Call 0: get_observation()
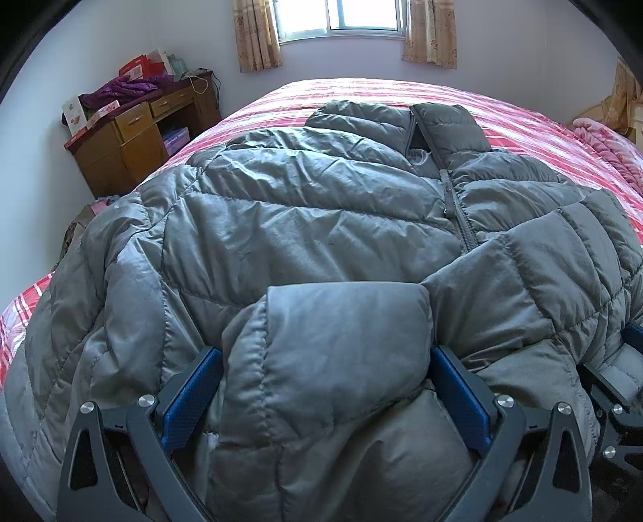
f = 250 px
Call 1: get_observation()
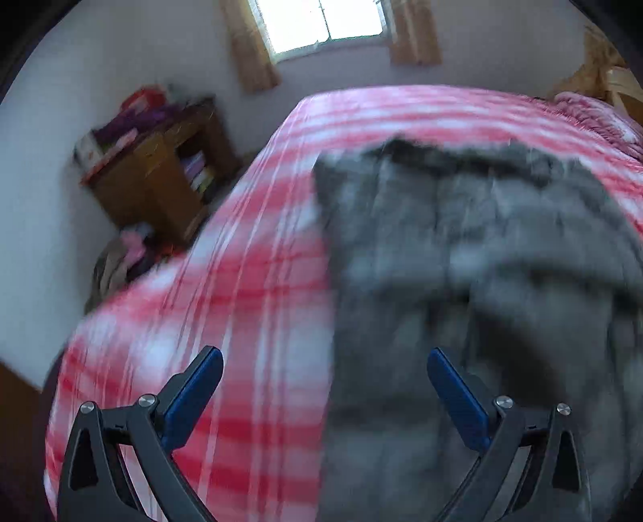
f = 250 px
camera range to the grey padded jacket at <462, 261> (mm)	167
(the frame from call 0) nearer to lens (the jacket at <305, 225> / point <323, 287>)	point <323, 287>
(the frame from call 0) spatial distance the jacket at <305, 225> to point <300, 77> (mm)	2022
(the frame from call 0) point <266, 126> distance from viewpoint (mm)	335
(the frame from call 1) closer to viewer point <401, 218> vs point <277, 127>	point <401, 218>
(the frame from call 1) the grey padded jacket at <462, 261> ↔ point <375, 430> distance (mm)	134
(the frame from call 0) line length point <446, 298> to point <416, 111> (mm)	216
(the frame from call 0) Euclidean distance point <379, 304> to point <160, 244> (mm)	114
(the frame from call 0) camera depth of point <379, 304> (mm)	89
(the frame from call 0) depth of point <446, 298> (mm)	103
